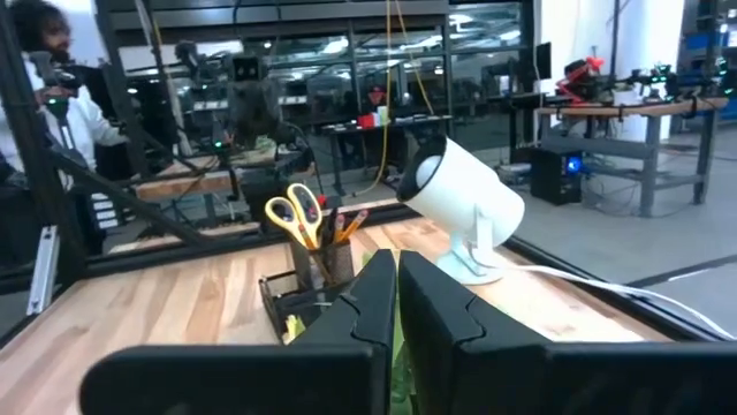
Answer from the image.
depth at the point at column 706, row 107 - 2.76 meters
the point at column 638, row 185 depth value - 3.28 meters
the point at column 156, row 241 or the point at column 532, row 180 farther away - the point at column 532, row 180
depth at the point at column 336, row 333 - 0.06 meters
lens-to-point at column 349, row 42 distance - 3.97 meters
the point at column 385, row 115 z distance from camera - 3.94 meters
